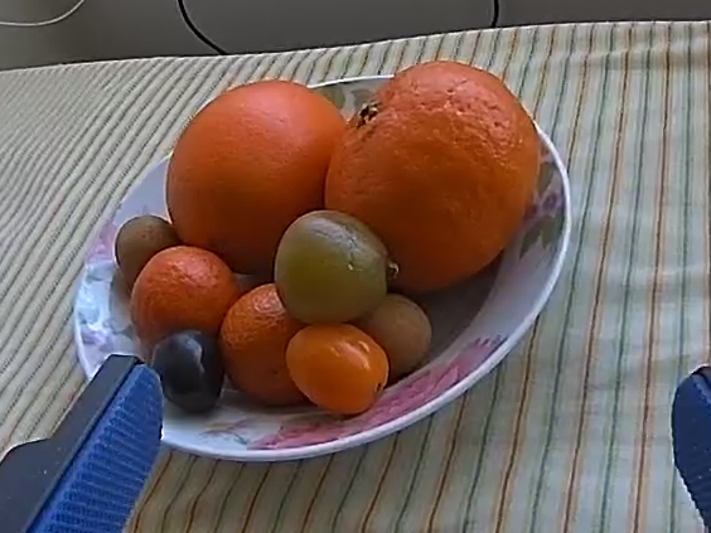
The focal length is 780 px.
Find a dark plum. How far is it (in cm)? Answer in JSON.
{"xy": [188, 367], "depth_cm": 21.6}
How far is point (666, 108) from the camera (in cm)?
31.1
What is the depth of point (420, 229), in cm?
22.1
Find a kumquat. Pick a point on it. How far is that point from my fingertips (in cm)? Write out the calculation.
Where the fingertips would meet: at (415, 378), depth: about 12.9 cm
Kumquat: at (335, 367), depth: about 20.5 cm
Ahead = object depth - fingertip depth = 20.5 - 12.9 = 7.6 cm
Right of the fingertips: about -2.1 cm
Down from the fingertips: about 1.9 cm
Straight-line distance = sqrt(ahead^2 + right^2 + down^2) = sqrt(7.6^2 + (-2.1)^2 + 1.9^2) = 8.1 cm
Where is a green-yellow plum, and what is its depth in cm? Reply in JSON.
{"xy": [332, 266], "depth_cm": 21.0}
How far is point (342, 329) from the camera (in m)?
0.212
